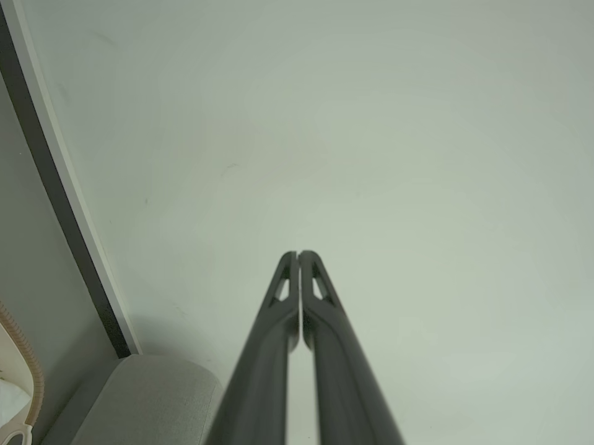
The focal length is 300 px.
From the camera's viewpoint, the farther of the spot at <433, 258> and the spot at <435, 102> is the spot at <433, 258>.
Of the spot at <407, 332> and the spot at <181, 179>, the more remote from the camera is the spot at <407, 332>.
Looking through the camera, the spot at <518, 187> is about 58 centimeters away.
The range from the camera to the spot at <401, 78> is 50 centimeters.
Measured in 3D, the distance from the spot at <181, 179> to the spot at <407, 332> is 65 centimeters.
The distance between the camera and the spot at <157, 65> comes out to 50 centimeters.
